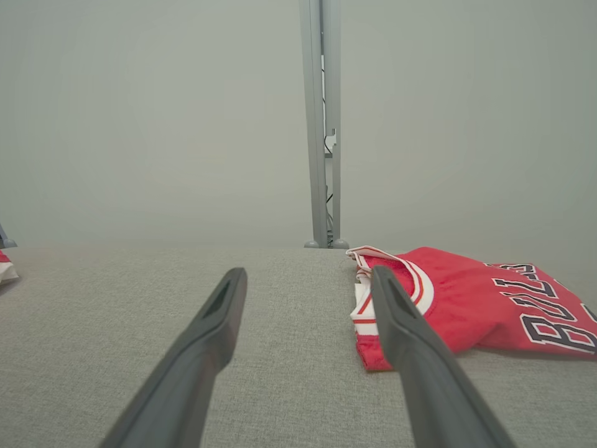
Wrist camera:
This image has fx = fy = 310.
Distance (point (170, 137), point (73, 191)) (metres) = 0.343
Distance (point (108, 166), point (127, 321)) (metres) = 0.609
Distance (point (104, 68), point (545, 177)) (metres) = 0.954
